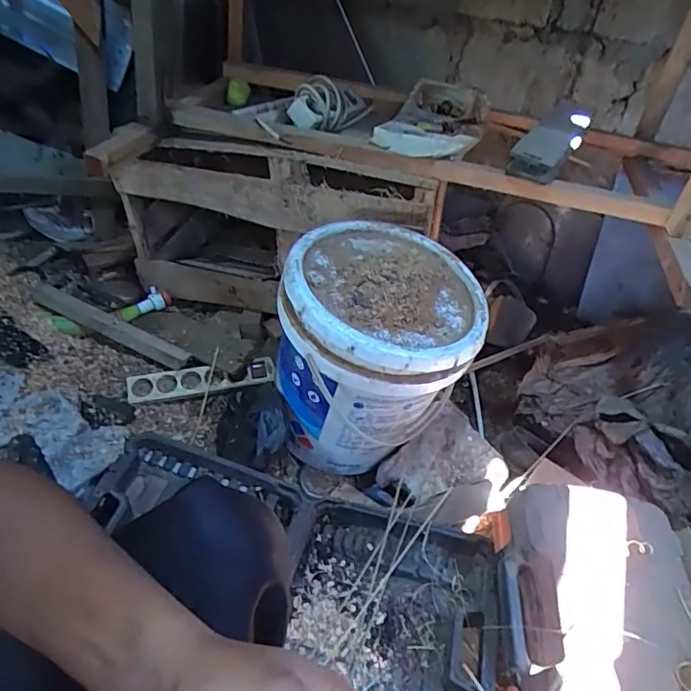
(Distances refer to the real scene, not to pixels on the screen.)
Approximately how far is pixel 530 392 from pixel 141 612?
3.047ft

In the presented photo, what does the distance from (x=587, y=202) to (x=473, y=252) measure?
589mm

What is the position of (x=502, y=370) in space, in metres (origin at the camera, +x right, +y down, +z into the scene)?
(0.345, 0.056, 1.194)

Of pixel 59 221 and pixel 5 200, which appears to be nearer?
pixel 5 200

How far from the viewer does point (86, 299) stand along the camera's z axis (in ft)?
3.725

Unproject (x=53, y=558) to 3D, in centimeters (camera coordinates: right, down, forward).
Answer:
(-16.9, 12.3, 31.3)

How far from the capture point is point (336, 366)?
0.711 metres

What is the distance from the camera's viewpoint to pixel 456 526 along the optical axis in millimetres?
839

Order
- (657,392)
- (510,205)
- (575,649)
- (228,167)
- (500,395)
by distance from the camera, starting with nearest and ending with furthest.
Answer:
(575,649), (228,167), (657,392), (500,395), (510,205)

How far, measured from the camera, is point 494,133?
3.714 feet

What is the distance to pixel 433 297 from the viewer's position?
2.637 ft

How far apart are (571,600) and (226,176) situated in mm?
808

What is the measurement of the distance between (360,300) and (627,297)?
92.7cm

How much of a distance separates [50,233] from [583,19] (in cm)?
127.6

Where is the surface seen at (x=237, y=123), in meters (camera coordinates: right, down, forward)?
(-0.184, -0.380, 0.928)

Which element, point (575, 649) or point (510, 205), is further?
point (510, 205)

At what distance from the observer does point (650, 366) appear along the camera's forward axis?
1.062m

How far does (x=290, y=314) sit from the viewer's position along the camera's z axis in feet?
2.427

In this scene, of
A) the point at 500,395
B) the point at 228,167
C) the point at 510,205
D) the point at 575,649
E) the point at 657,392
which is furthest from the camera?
the point at 510,205

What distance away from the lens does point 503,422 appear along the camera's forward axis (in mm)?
1111

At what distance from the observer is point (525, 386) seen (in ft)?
3.557
